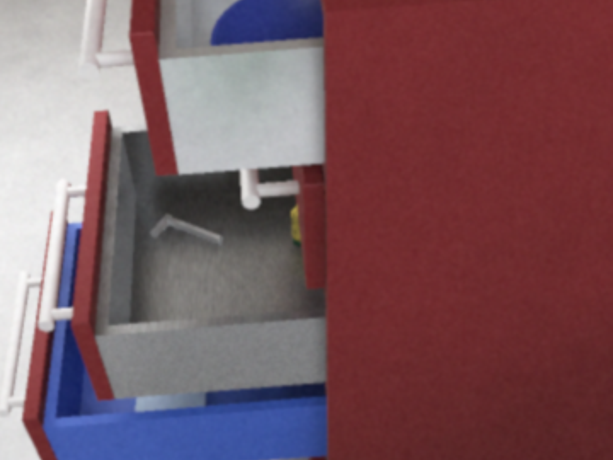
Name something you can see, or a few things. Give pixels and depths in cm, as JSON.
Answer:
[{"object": "hex key", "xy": [186, 229], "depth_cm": 73.5}]

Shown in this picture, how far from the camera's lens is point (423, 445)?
0.666 metres

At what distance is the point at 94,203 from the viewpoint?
0.643 m

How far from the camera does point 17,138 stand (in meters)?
1.185

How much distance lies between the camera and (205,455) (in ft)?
2.247

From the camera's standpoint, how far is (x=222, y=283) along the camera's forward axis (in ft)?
2.289
